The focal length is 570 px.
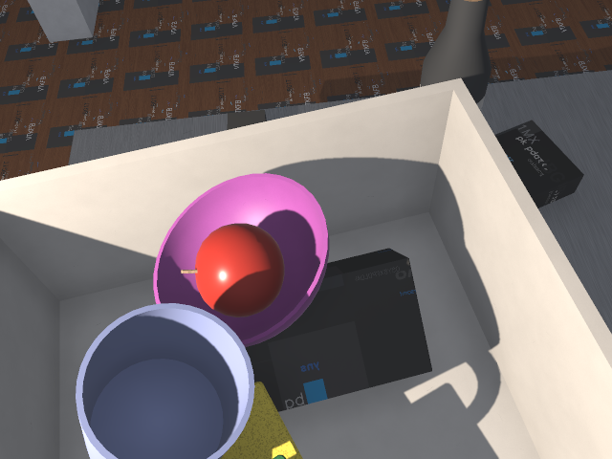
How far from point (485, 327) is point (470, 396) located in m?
0.062

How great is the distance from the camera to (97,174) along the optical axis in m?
0.431

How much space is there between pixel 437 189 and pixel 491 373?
0.569 feet

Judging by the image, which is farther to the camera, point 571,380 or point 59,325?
point 59,325

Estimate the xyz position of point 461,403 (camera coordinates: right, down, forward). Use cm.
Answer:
(13.1, 14.6, 47.9)

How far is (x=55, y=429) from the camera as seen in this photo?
1.577 ft

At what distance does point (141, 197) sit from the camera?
0.464 m

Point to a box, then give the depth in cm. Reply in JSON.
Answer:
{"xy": [347, 335], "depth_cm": 44.0}

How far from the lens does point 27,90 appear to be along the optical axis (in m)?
2.105

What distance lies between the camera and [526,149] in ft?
1.935

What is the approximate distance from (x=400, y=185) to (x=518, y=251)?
0.159 meters

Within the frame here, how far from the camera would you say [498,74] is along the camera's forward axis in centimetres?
199.5

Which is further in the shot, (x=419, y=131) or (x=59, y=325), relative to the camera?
(x=59, y=325)

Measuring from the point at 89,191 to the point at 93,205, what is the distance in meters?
0.017

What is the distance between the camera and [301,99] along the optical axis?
1.986m

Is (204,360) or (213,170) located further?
(213,170)

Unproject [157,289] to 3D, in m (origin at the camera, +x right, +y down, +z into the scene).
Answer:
(-0.106, 0.043, 0.406)

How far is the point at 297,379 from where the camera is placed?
17.28 inches
